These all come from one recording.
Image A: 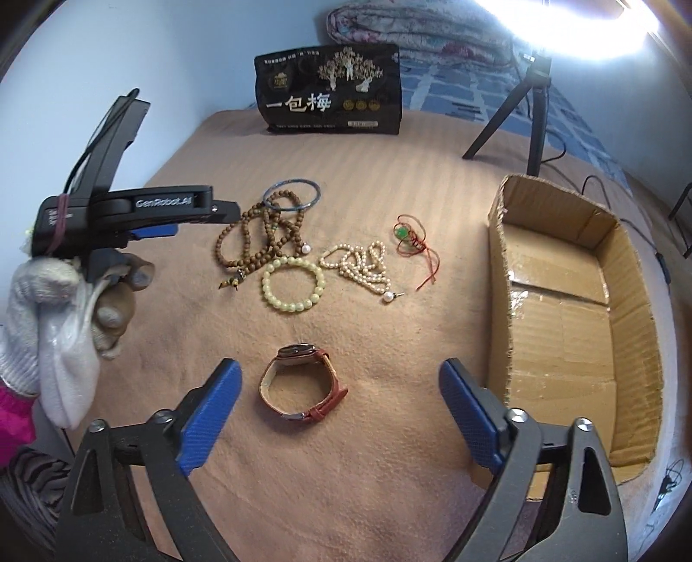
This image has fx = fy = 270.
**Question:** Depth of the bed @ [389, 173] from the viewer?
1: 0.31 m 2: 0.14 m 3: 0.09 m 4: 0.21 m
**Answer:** 1

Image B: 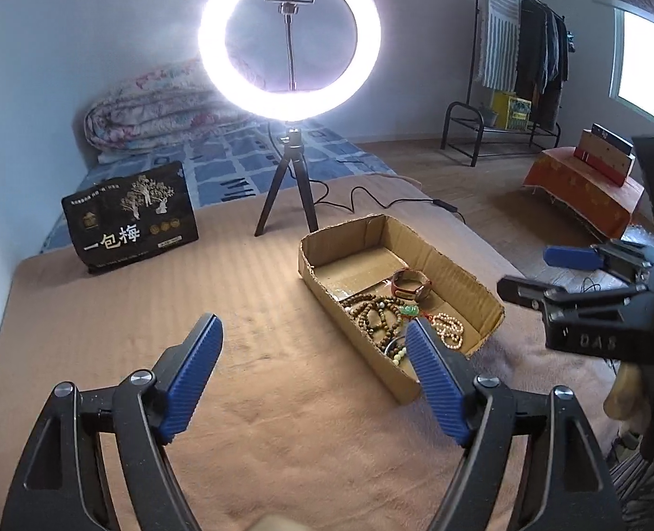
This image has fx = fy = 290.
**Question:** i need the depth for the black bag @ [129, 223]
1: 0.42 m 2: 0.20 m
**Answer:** 1

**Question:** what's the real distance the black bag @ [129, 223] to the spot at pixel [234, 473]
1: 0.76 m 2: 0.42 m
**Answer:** 2

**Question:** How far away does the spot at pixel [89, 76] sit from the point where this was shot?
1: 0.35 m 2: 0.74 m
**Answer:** 2

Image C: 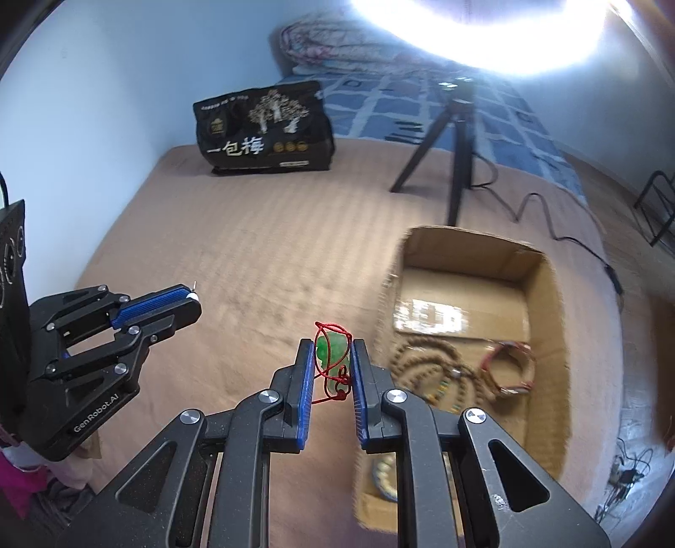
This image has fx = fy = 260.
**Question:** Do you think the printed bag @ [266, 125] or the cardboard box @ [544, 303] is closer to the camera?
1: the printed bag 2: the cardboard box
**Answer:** 2

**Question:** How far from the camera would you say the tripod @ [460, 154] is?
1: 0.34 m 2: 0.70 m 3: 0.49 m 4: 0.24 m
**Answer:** 4

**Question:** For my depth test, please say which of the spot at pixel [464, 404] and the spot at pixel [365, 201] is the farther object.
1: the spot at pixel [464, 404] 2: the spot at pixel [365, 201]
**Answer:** 2

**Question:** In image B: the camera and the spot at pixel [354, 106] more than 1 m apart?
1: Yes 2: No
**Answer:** 1

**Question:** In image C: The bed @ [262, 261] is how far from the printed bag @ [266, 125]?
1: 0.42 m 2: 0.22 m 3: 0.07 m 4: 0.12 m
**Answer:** 2

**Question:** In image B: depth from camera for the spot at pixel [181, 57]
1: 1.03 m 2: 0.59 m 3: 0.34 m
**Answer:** 1

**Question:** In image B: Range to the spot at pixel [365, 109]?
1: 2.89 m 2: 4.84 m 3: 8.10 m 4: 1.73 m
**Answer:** 4

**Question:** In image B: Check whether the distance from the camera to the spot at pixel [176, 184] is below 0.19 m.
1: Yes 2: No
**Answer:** 2

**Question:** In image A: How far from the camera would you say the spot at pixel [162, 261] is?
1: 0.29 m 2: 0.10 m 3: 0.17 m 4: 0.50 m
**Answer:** 1

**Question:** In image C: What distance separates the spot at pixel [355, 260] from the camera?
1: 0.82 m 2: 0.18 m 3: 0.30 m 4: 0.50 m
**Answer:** 3

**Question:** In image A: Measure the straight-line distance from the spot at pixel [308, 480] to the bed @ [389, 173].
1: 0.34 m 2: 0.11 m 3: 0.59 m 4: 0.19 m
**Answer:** 1

